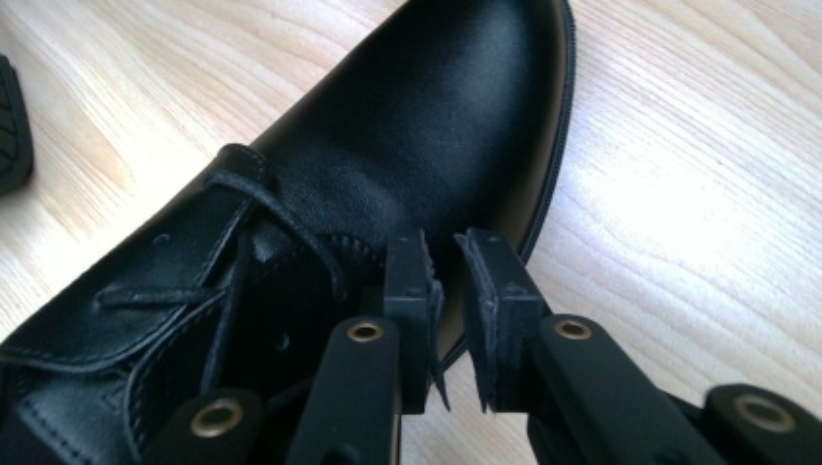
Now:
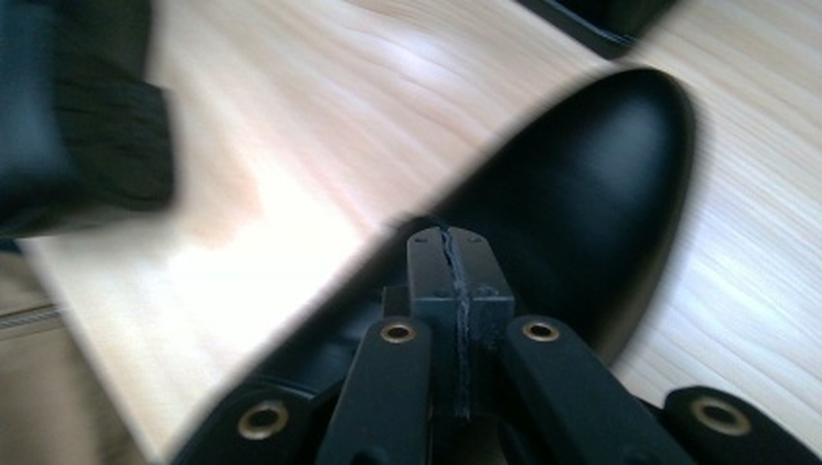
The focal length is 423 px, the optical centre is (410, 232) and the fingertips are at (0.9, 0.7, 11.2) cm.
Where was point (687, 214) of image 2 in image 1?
[569, 120]
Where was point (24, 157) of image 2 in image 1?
out of view
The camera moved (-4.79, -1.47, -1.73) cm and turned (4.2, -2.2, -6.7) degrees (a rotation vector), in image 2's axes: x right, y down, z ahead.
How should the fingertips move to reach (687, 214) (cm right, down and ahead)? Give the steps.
Match in image 1: (569, 120)
Lens distortion: small
With the camera's turn undone = (569, 120) rotated by (-4.2, 2.2, 6.7) degrees = (596, 171)
Shift in x = 596 − 687 = -91 px
Pixels from centre = 596 − 410 = 186 px
Depth = (focal length × move right − pixels from centre × move ahead) ÷ shift = (423 × (-4.79) − 186 × (-1.73)) ÷ (-91) = (-2026.17 − (-321.78)) ÷ (-91) = -1704.39 ÷ (-91) = 18.7 cm
Right of the camera = (x − centre x) × depth ÷ focal length = (687 − 410) × 18.7 ÷ 423 = 12.2 cm
Down from the camera = (y − centre y) × depth ÷ focal length = (214 − 232) × 18.7 ÷ 423 = -0.8 cm
Offset = (right, down, depth) − fingertips = (12.2, -0.8, 18.7) − (0.9, 0.7, 11.2) = (11.3, -1.5, 7.5) cm
Would closing now pinch that exact spot? no
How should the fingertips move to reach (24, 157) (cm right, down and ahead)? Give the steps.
Match in image 1: out of view, so can't triangulate
Depth by eye ≈ 18.2 cm
Right of the camera ≈ -16.8 cm
Down from the camera ≈ -3.2 cm
Offset = (right, down, depth) − fingertips = (-16.8, -3.2, 18.2) − (0.9, 0.7, 11.2) = (-17.7, -3.9, 7.0) cm
Would closing now pinch that exact spot? no
